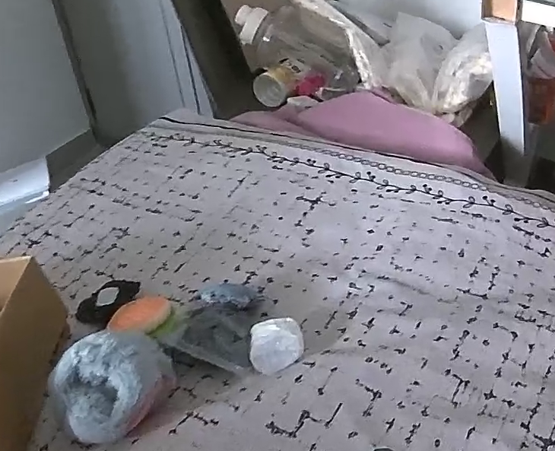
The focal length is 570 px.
Q: Give me the range from the camera to the patterned bedspread near (430, 308). Answer in a sentence.
A: In this image, the depth of the patterned bedspread near (430, 308) is roughly 48.6cm.
Q: 80cm — is point (2, 128) closer than that to the camera?
A: no
Q: Tell me the distance between the camera and the small white ball near (274, 346). Answer in a sentence.
A: Relative to the camera, the small white ball near (274, 346) sits at a depth of 44.0cm.
Q: Find which of point (313, 39) and point (320, 316) lies farther from the camera. Answer in a sentence.
A: Of point (313, 39) and point (320, 316), the camera is farther from point (313, 39).
Q: How distant is the patterned bedspread near (430, 308) from the small white ball near (274, 346)? Answer in a sentence.
A: Measured in 3D, the distance from the small white ball near (274, 346) to the patterned bedspread near (430, 308) is 14.7cm.
Q: By how much does the camera's distance to point (386, 87) exceed its distance to point (429, 254)? Answer in a sentence.
A: Taking point (429, 254) as the reference, point (386, 87) is farther away by 28.8cm.
